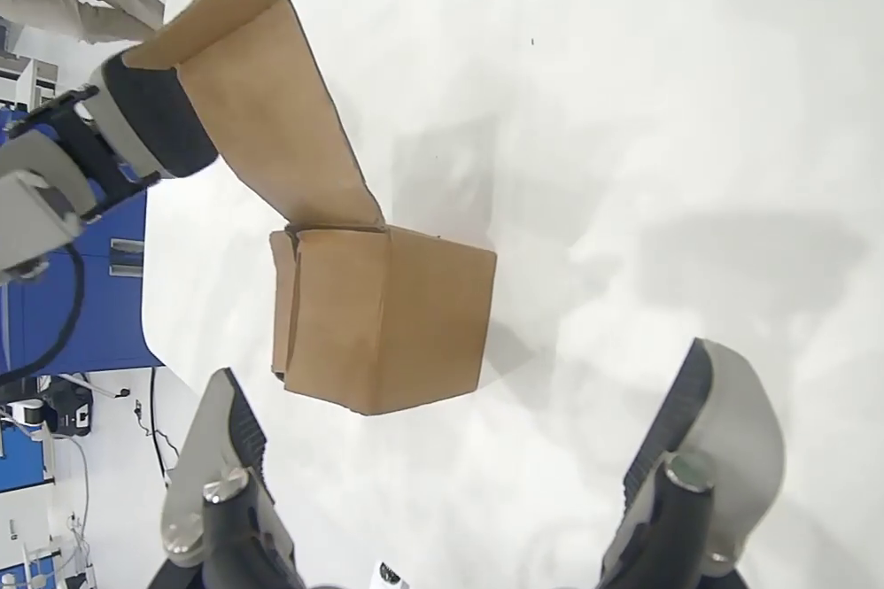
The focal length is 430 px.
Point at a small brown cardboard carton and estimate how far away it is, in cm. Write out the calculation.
Pixel: (381, 315)
Edge pixels: (161, 30), (449, 396)
Apparent span = √((449 - 161)² + (396 - 30)²) = 466 px
True span ≈ 18.5 cm
Distance from the camera = focal length · true span / apparent span = 430 · 18.5 / 466 = 17.1 cm
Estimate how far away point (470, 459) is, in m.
0.246
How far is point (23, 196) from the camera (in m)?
0.163
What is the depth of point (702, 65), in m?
0.169
